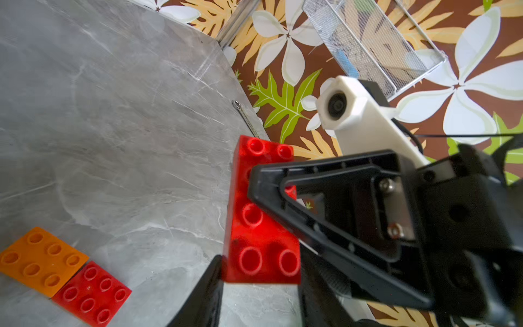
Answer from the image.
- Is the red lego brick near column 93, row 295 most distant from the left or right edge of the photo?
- right
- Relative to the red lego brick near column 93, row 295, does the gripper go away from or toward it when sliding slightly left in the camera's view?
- toward
